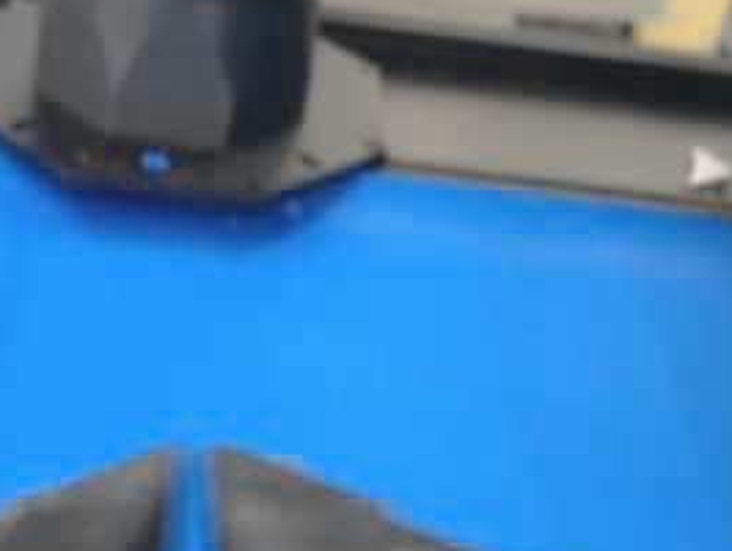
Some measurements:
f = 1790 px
How far is point 364,100 from point 361,365, in metres?
0.190
the depth at point 361,365, in metres?
0.694
How much distance separates the camera from point 293,274, in metres?
0.740
the depth at point 356,274, in metres?
0.749
Looking at this photo, what's the depth of point 364,163, in metres?
0.805
Estimate the true distance between point 447,290 and point 356,274. In metres, please.
0.038
